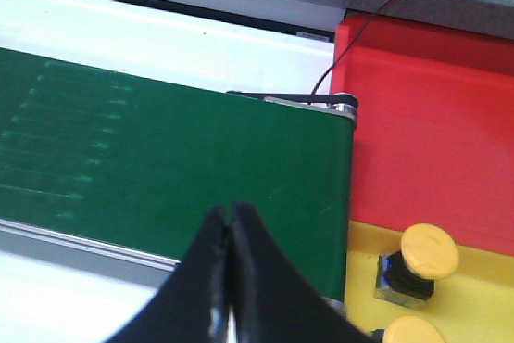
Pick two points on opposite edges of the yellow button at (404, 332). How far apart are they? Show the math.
True size: about 3.2 cm
Opposite edges: (384, 332), (440, 332)
Size in pixels = 440 - 384 = 56 px
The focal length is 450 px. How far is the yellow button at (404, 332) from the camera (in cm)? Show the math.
Distance = focal length * true size / size in pixels = 450 * 3.2 / 56 = 25.7 cm
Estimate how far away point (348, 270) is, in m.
0.37
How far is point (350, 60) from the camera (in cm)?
51.5
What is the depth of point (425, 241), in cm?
31.2
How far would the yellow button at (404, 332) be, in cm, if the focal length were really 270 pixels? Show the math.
Distance = focal length * true size / size in pixels = 270 * 3.2 / 56 = 15.4 cm
